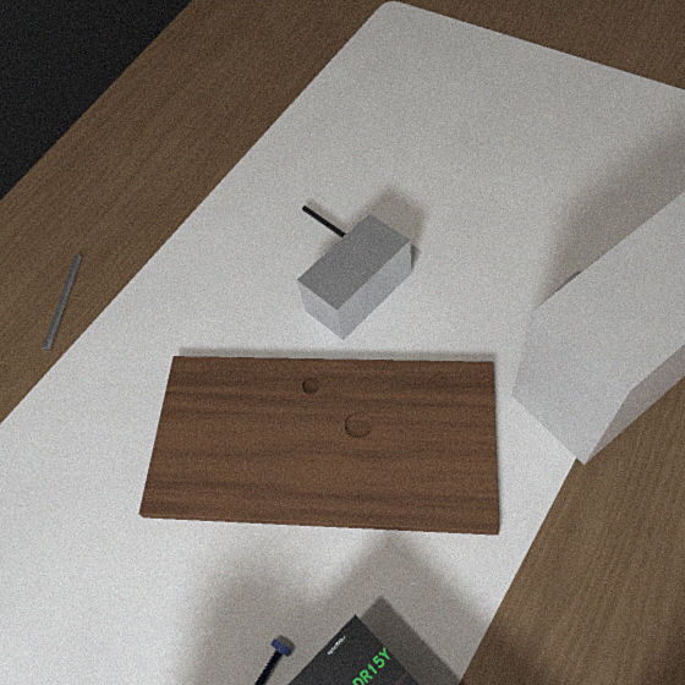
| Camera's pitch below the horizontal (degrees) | 60° |
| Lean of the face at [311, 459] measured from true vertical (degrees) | 90° |
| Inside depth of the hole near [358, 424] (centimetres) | 0.3 cm |
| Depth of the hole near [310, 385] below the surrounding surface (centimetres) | 0.5 cm |
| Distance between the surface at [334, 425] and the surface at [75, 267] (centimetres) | 24.9 cm |
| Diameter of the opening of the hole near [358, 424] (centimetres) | 1.8 cm |
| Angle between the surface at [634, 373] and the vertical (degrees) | 90° |
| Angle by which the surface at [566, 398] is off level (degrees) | 90° |
